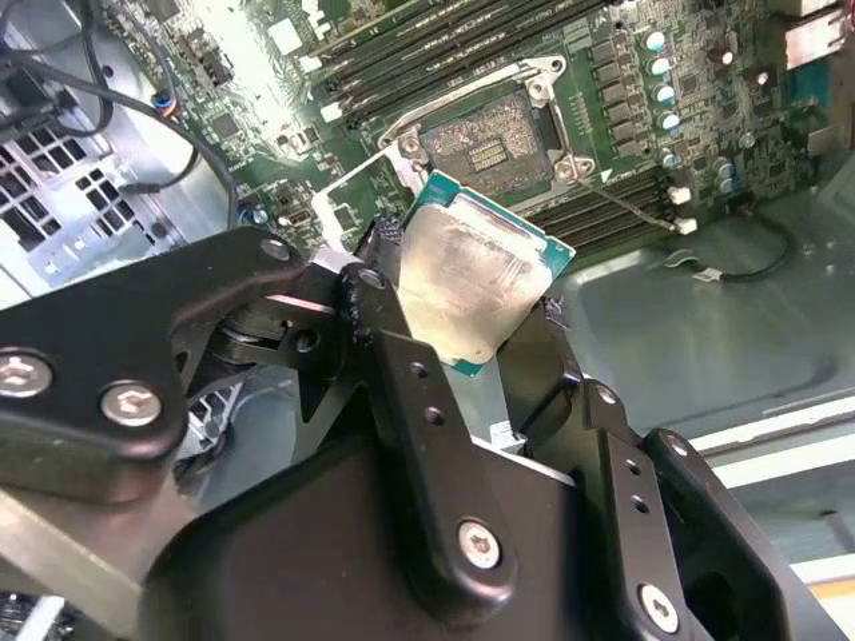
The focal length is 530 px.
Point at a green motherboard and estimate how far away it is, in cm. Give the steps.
Position in the image: (660, 96)
Edges: (191, 128), (792, 128)
Apparent size = 792 - 191 = 601 px
Actual size ≈ 31.5 cm
Depth = focal length · actual size / apparent size = 530 · 31.5 / 601 = 27.8 cm
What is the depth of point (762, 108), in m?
0.269
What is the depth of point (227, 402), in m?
0.338
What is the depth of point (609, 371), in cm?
26.0
